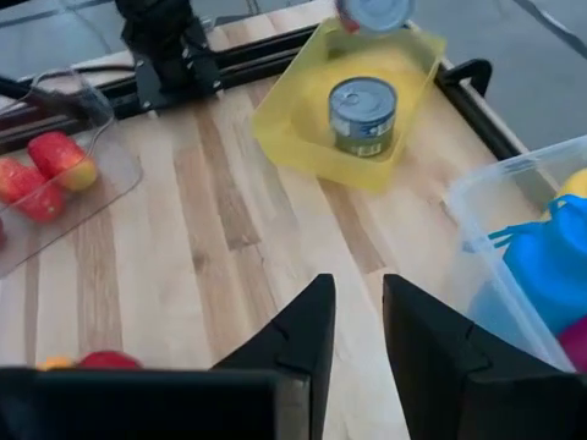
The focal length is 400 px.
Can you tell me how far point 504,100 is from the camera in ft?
5.736

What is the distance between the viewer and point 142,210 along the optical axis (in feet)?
1.724

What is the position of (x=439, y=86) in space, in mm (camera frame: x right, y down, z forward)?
(219, -200, 581)

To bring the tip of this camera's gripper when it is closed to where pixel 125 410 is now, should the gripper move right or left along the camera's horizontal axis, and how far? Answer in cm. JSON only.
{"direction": "left", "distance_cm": 3.4}

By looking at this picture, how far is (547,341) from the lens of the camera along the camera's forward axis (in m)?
0.235

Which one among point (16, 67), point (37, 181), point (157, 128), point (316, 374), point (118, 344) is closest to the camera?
point (316, 374)

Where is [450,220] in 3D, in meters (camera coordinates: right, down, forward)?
(0.187, 0.001, 0.461)

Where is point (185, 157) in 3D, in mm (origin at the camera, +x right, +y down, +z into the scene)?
(-150, -88, 569)

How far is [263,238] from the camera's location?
479mm

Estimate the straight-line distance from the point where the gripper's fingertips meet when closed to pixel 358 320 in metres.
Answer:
0.317

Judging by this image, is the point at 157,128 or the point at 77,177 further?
the point at 157,128

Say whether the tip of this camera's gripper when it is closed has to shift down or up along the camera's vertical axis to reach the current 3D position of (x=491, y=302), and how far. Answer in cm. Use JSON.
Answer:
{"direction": "down", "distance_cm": 5.3}

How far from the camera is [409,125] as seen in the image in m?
0.503

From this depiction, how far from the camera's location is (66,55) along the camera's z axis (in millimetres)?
2197

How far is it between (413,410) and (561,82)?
2.204m

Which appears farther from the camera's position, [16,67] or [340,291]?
[16,67]

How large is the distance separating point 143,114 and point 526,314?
584 millimetres

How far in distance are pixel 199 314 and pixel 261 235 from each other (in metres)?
0.114

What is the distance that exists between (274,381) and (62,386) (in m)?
0.019

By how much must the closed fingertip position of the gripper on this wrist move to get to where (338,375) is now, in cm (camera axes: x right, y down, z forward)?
(2.5, 13.2, 27.4)

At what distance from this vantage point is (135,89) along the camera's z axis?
648 mm

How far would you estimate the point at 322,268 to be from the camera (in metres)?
0.447

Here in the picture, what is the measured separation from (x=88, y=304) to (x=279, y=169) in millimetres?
276

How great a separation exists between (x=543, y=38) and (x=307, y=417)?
98.15 inches

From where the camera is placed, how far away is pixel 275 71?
0.645m

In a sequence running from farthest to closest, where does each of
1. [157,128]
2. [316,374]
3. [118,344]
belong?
1. [157,128]
2. [118,344]
3. [316,374]

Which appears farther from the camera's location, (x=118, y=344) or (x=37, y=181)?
(x=37, y=181)
